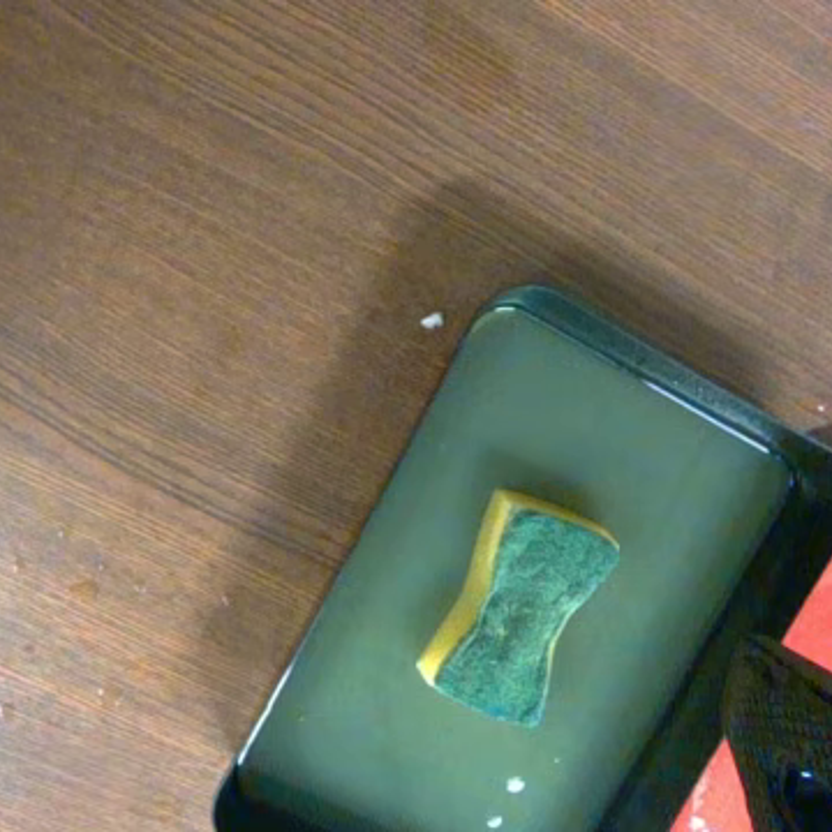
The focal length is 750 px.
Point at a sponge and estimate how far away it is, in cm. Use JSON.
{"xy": [541, 565], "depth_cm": 32.4}
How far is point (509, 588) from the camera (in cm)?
32.5
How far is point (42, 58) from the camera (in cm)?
31.6
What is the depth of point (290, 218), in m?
0.33
